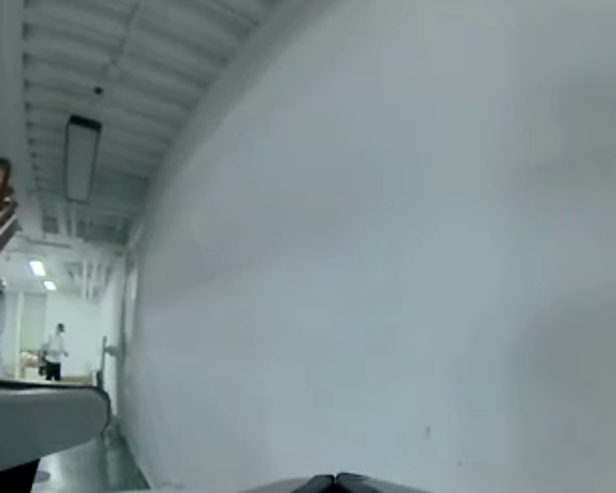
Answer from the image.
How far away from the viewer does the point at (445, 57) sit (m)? The point at (445, 57) sits about 0.505 m away.
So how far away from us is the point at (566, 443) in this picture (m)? About 0.219 m from the camera.
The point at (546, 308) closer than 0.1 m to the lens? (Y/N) N
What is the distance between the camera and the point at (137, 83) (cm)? Maybe 177.6 cm.
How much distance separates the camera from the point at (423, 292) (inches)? 16.8 in, roughly.
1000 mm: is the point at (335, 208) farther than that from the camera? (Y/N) N
